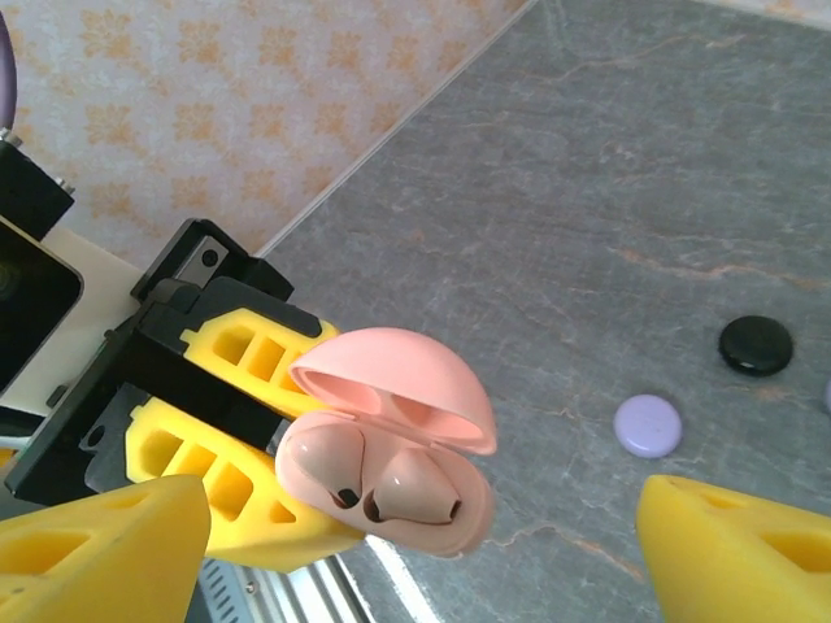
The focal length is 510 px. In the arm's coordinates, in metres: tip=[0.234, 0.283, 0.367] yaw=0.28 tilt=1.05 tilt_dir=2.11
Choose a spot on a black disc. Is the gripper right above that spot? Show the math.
Black disc: at (757, 344)
Going straight down, the gripper lands at: (431, 501)
Error right in the image: about 0.135 m
Error up in the image: about 0.156 m
Image right, in the arm's axes = (cos(yaw), sin(yaw)) = (cos(0.28), sin(0.28)) = (0.961, 0.276)
Image up, in the arm's axes = (-sin(yaw), cos(yaw)) = (-0.276, 0.961)
Move = error right * image right + error up * image up = 0.135 * (0.961, 0.276) + 0.156 * (-0.276, 0.961) = (0.087, 0.187) m
New position = tip + move = (0.234, 0.283) + (0.087, 0.187) = (0.321, 0.470) m
Length of the move = sqrt(0.087^2 + 0.187^2) = 0.206 m
Lined up (within 0.02 m)? 0.206 >= 0.02, so no
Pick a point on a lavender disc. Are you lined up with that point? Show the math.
Lavender disc: at (647, 426)
Going straight down, the gripper lands at: (431, 501)
Error right in the image: about 0.044 m
Error up in the image: about 0.104 m
Image right, in the arm's axes = (cos(yaw), sin(yaw)) = (cos(0.28), sin(0.28)) = (0.961, 0.276)
Image up, in the arm's axes = (-sin(yaw), cos(yaw)) = (-0.276, 0.961)
Move = error right * image right + error up * image up = 0.044 * (0.961, 0.276) + 0.104 * (-0.276, 0.961) = (0.014, 0.112) m
New position = tip + move = (0.234, 0.283) + (0.014, 0.112) = (0.248, 0.395) m
Length of the move = sqrt(0.014^2 + 0.112^2) = 0.113 m
Lined up (within 0.02 m)? 0.113 >= 0.02, so no
